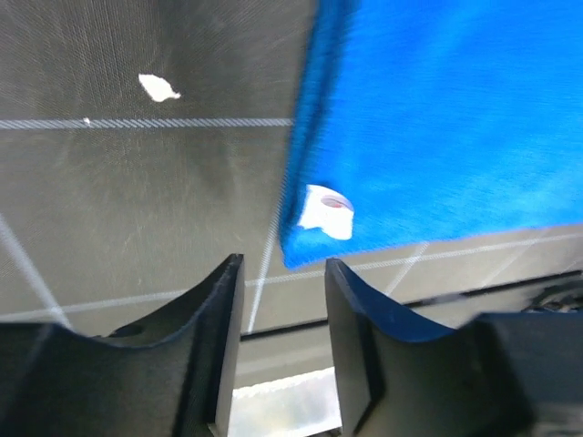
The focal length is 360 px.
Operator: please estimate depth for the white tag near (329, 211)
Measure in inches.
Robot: ~5.9in
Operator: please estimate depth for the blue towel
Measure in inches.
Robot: ~5.3in
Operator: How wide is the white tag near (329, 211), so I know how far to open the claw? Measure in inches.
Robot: ~0.9in
